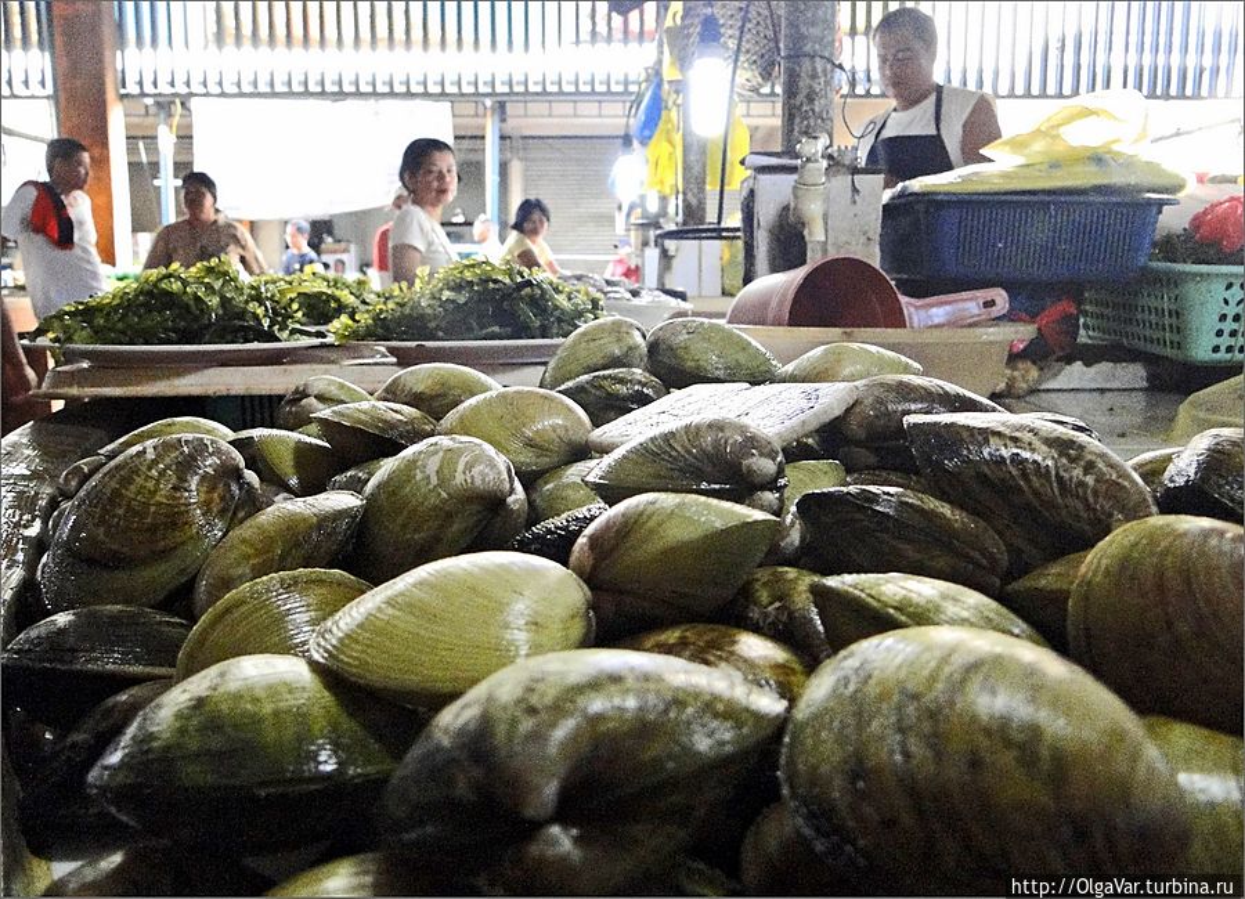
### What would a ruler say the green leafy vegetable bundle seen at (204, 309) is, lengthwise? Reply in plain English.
In the real world, the longest dimension of the green leafy vegetable bundle seen at (204, 309) is about 42 cm.

